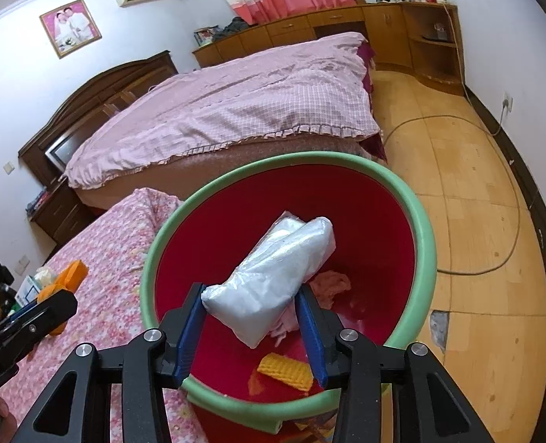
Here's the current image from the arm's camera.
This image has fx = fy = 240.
I need to know which of the spot at pixel column 196, row 201 and the spot at pixel column 46, row 208 is farther from the camera. Tell me briefly.
The spot at pixel column 46, row 208.
please estimate depth for the spot at pixel column 246, row 72
Answer in a sentence.
I'd estimate 1154 millimetres.
Report the depth value at the green-rimmed red bin at pixel column 425, row 249. Tell me briefly.
Looks like 126 millimetres.
What distance is the spot at pixel column 346, row 288 from the camera at? Tell me briefly.
352 millimetres, roughly.
